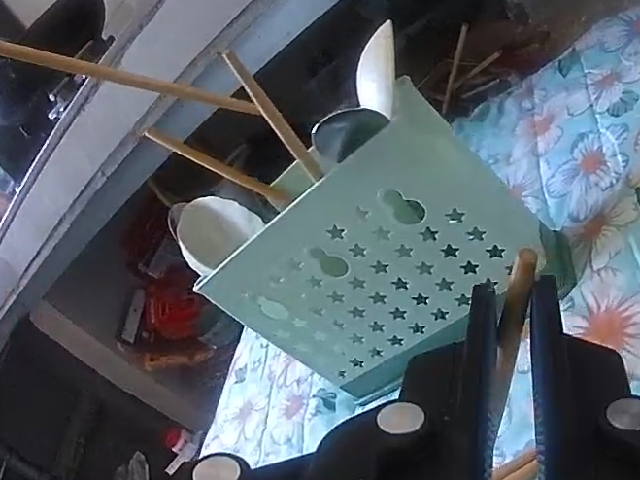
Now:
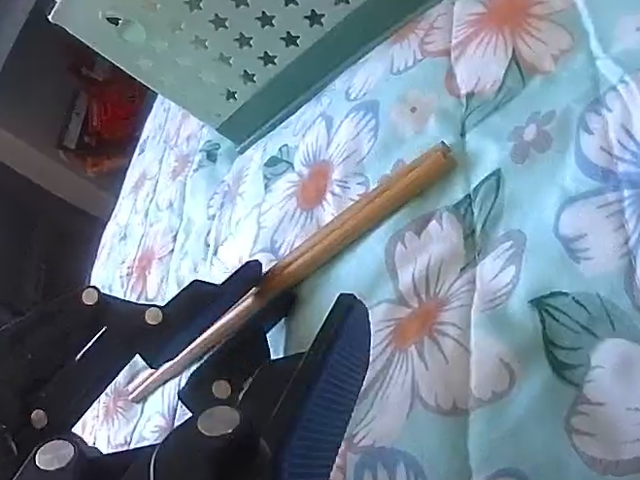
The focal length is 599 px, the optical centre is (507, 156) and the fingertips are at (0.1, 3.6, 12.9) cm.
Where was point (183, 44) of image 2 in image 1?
[320, 324]
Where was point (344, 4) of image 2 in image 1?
[466, 305]
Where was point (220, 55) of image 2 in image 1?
[354, 336]
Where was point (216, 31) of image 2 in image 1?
[353, 318]
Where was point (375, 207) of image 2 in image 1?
[516, 475]
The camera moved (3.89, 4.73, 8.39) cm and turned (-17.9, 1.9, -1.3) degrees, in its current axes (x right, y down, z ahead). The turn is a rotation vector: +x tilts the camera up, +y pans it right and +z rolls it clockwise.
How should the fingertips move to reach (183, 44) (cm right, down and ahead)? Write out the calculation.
Same point in image 1: (320, 324)
Lens distortion: too large to triangulate
Estimated depth ≈ 26.6 cm
Right of the camera ≈ -16.4 cm
Down from the camera ≈ -5.6 cm
Offset = (right, down, depth) - fingertips = (-16.4, -5.6, 26.6) - (0.1, 3.6, 12.9) = (-16.5, -9.2, 13.7) cm
Would the fingertips close on that exact spot? no
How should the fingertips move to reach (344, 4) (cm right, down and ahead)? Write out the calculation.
Same point in image 1: (466, 305)
Lens distortion: too large to triangulate
Estimated depth ≈ 26.0 cm
Right of the camera ≈ -7.5 cm
Down from the camera ≈ -6.9 cm
Offset = (right, down, depth) - fingertips = (-7.5, -6.9, 26.0) - (0.1, 3.6, 12.9) = (-7.6, -10.5, 13.1) cm
Would the fingertips close on that exact spot? no
